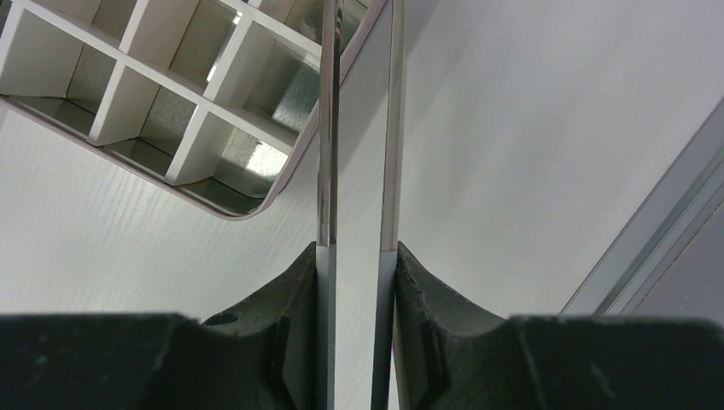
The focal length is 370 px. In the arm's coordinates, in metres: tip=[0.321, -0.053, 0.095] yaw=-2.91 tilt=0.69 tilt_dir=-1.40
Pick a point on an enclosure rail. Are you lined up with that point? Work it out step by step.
Enclosure rail: pixel (648, 230)
Where the gripper would land if lowered straight down: (350, 204)
Offset right in the picture ≈ 0.207 m
Offset up in the picture ≈ -0.020 m
Picture right, in the arm's axes = (cos(yaw), sin(yaw)) = (cos(-2.91), sin(-2.91)) = (-0.973, -0.230)
Picture up, in the arm's axes = (-sin(yaw), cos(yaw)) = (0.230, -0.973)
Move = offset right × picture right + offset up × picture up = 0.207 × (-0.973, -0.230) + (-0.020) × (0.230, -0.973) = (-0.206, -0.028) m
New position = tip + move = (0.321, -0.053) + (-0.206, -0.028) = (0.115, -0.081) m
Distance to move = √((-0.206)² + (-0.028)²) = 0.208 m
Lined up (within 0.02 m)? 0.208 ≥ 0.02, so no
